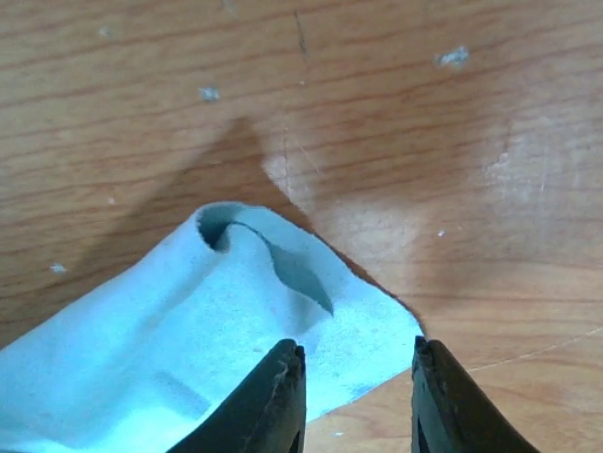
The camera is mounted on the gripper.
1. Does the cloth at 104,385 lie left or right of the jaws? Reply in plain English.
Relative to the end effector, the cloth at 104,385 falls on the left.
